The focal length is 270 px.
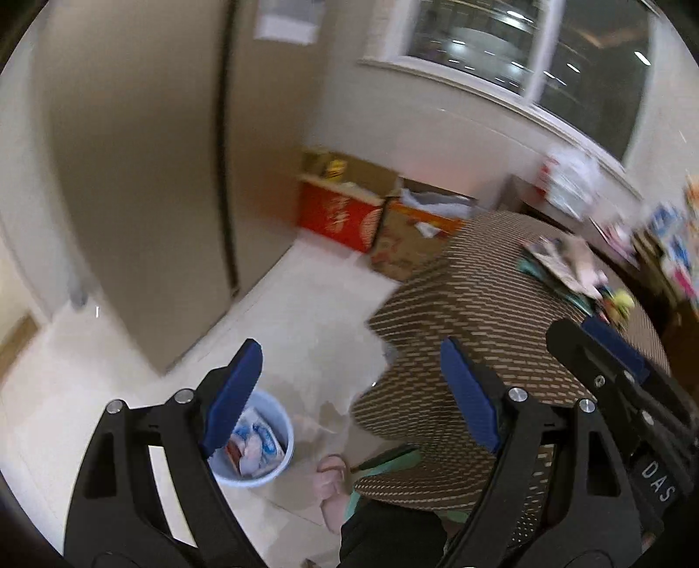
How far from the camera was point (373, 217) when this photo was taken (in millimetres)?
1251

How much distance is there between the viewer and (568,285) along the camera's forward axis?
0.265m

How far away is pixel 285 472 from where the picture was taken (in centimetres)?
59.4

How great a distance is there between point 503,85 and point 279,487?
5.922ft

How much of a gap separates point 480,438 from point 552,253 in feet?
1.196

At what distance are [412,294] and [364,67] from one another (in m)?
1.221

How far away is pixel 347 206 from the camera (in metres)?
1.263

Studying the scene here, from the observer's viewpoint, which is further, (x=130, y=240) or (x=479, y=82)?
(x=479, y=82)

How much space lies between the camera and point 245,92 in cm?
56.8

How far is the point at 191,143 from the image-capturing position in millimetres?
504

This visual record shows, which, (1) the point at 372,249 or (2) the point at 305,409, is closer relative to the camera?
(2) the point at 305,409

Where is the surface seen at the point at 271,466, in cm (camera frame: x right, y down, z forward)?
(-20.6, 50.1, 54.2)

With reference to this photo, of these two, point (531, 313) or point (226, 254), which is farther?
point (226, 254)

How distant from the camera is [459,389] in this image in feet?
0.308

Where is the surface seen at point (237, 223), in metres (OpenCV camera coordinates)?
(-0.369, -0.159, 0.820)

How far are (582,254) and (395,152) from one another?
3.678ft

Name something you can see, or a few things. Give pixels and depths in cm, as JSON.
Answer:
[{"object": "red box", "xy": [339, 219], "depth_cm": 133.3}, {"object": "pink slipper", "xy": [330, 485], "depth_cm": 55.3}, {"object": "floor", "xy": [305, 314], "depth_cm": 104.5}]

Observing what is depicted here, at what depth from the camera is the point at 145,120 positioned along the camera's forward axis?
356mm
